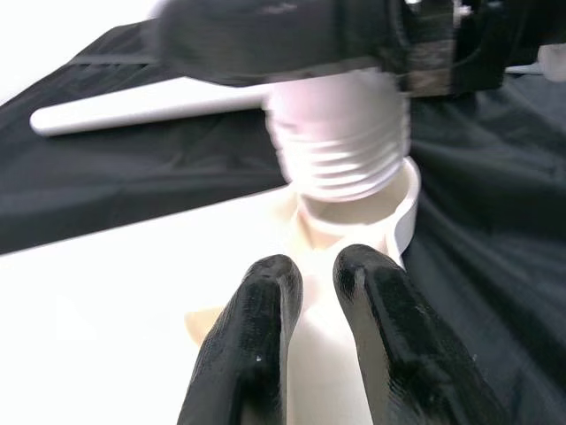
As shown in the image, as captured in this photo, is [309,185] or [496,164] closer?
[309,185]

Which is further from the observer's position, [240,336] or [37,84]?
[37,84]

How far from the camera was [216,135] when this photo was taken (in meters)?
0.235

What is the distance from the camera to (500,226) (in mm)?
153

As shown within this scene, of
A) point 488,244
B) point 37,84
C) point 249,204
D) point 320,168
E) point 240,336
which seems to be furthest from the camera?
point 37,84

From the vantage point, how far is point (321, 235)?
154 mm

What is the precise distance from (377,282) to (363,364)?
2.0 cm

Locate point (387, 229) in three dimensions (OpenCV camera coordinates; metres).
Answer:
(0.041, 0.006, 0.142)

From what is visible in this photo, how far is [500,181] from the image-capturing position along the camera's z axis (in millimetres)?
166

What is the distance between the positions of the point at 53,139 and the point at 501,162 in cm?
32.3

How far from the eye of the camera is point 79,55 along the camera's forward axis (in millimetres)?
442

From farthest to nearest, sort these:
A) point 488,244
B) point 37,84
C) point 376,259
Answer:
point 37,84, point 488,244, point 376,259

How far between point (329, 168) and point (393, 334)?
0.067 meters

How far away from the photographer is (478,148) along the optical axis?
7.10 inches

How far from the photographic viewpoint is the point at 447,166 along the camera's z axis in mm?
178

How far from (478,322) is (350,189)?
69mm

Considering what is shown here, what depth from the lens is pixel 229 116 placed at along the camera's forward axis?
0.806 feet

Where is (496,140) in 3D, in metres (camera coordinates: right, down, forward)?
(0.108, -0.039, 0.181)

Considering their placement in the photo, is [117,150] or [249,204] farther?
[117,150]

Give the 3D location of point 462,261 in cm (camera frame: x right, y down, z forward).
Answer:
(7.3, 1.9, 14.7)

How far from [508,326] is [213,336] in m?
0.114

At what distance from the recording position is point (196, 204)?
7.75 inches

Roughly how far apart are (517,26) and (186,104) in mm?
206
